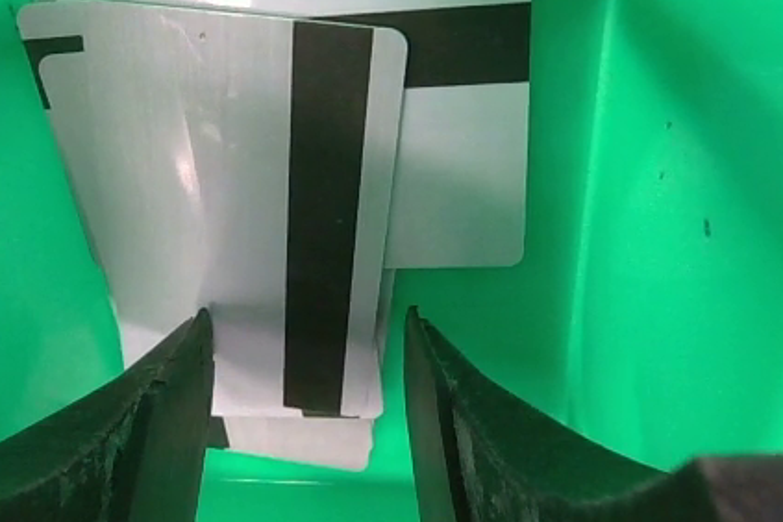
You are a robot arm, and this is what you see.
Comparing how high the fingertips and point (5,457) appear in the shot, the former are higher.
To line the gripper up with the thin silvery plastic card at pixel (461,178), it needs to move 3 cm right.
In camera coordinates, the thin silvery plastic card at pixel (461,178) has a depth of 13 cm.
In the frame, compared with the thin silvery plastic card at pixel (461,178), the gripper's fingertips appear lower.
